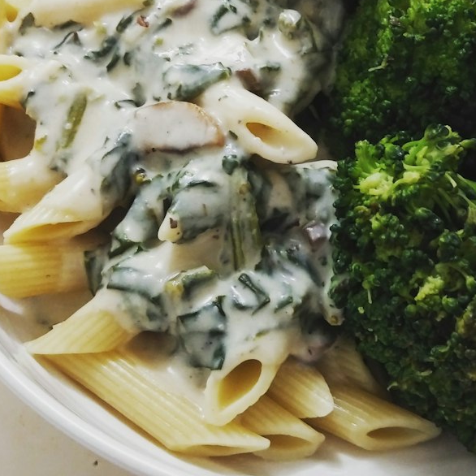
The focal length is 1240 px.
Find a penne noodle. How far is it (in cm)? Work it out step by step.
Location: (155, 406)
Endpoints: (48, 356), (261, 450)
Apparent size = sqrt((261 - 48)^2 + (450 - 356)^2) = 233 px
Real size: about 5.0 cm
Depth = focal length * real size / apparent size = 1240 * 5.0 / 233 = 26.6 cm
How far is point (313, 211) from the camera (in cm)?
29.0
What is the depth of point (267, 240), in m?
0.286
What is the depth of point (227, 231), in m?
0.277
